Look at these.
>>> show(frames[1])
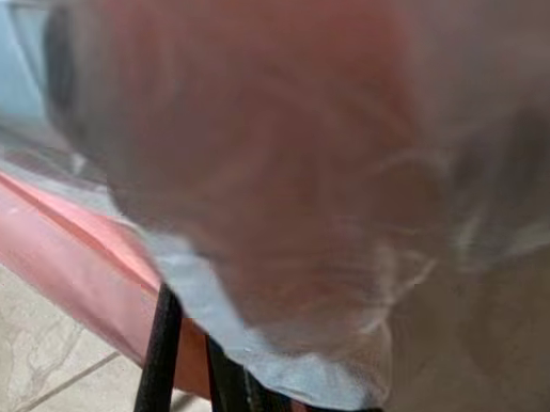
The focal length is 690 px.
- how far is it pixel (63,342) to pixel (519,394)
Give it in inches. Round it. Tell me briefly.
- Looks like 9 in.
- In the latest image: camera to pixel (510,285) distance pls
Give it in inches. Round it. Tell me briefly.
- Somewhere near 12 in.
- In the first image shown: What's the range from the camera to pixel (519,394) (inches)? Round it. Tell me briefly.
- Looks like 13 in.
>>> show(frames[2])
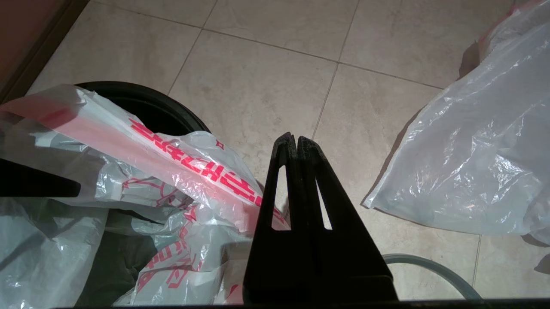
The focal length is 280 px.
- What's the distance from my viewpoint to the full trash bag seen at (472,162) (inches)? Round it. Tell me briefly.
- Estimated at 15 in.
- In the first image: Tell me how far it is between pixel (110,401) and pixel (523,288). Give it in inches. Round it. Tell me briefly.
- Around 8 in, point to point.
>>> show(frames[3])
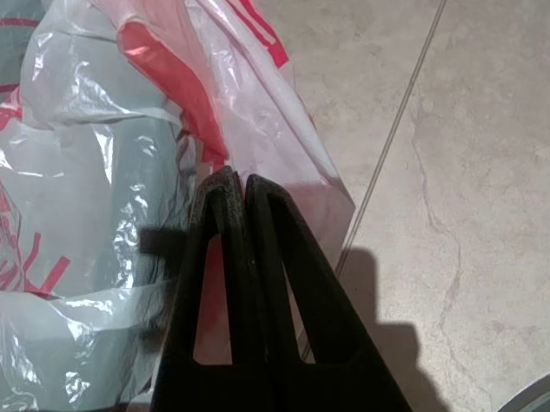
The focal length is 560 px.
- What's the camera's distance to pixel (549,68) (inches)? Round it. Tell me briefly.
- Estimated at 15 in.
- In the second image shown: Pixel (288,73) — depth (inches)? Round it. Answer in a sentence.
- It's 22 in away.
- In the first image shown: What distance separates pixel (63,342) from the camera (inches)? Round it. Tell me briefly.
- Close to 14 in.
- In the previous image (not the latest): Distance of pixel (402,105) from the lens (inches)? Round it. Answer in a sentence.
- I'd estimate 20 in.
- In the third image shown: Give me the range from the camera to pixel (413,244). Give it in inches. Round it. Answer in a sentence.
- It's roughly 14 in from the lens.
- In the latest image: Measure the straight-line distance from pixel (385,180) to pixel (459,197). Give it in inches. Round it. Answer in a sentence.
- I'd say 2 in.
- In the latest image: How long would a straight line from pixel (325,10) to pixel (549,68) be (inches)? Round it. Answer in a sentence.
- That's roughly 6 in.
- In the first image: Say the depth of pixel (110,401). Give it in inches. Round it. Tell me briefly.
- Close to 14 in.
